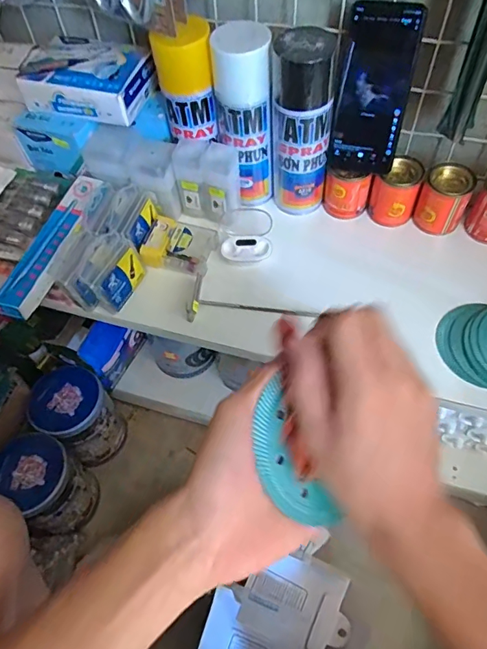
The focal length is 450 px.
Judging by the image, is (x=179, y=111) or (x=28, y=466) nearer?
(x=179, y=111)

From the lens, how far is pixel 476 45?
1.385 ft

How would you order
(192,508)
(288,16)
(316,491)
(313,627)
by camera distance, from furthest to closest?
(313,627) → (288,16) → (316,491) → (192,508)

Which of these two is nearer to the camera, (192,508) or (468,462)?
(192,508)

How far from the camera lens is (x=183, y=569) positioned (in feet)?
0.802

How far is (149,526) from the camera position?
25.2 centimetres

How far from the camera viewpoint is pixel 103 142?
0.566 metres

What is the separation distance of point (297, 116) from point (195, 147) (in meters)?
0.128

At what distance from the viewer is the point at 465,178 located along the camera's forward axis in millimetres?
525

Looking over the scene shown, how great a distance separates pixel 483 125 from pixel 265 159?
26.4 cm

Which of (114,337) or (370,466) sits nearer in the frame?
(370,466)

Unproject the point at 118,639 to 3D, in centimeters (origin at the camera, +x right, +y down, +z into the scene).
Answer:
(-6.5, 16.2, 23.4)

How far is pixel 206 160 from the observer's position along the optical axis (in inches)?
21.16

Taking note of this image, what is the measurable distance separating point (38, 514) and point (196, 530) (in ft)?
1.573

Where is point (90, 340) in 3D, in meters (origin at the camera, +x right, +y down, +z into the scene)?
(-0.236, 0.025, 0.703)

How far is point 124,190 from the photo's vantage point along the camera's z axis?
557 millimetres

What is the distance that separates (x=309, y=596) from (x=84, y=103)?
701 mm

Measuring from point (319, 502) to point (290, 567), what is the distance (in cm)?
43.8

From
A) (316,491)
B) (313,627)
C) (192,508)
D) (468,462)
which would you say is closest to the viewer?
(192,508)

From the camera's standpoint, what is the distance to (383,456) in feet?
0.827

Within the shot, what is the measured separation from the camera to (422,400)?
0.263 m

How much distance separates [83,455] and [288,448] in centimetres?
56.8

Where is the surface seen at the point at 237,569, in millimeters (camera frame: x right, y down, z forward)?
(-3, 136, 253)
